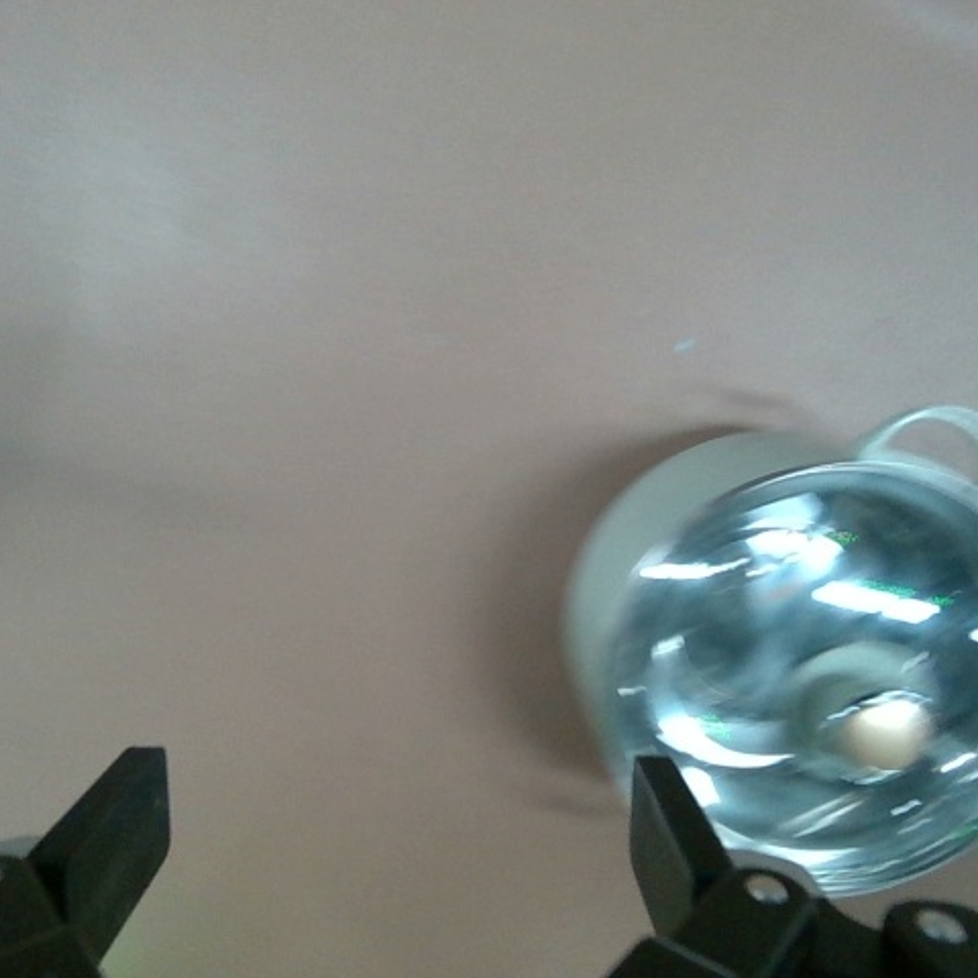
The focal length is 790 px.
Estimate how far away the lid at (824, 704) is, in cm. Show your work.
True size ≈ 22.5 cm
Endpoints: (758, 849), (931, 473)
Size in pixels = √((931 - 758)² + (849 - 473)²) = 414 px
Depth = focal length × true size / size in pixels = 790 × 22.5 / 414 = 42.9 cm
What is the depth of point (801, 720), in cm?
42.7
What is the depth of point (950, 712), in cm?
43.1
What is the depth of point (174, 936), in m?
0.607
